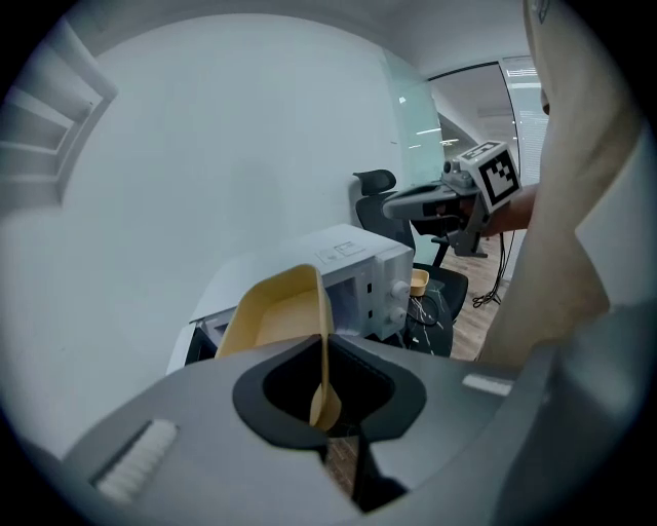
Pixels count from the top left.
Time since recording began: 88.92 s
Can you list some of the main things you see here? A yellow tray, a white appliance, an office chair, a person and grippers
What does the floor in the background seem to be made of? It looks like wood or a wood-effect material.
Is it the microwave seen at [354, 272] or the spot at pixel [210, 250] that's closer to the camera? the microwave seen at [354, 272]
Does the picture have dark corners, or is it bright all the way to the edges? Dark corners
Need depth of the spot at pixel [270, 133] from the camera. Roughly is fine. approximately 62 centimeters
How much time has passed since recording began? 88.92 s
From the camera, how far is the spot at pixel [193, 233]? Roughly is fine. approximately 59 centimeters
